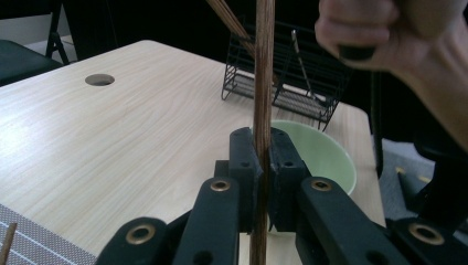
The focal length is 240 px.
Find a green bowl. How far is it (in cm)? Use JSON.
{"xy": [326, 157], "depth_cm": 27.8}
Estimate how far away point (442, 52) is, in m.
0.185
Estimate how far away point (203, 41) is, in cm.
125.6
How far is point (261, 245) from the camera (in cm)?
8.6
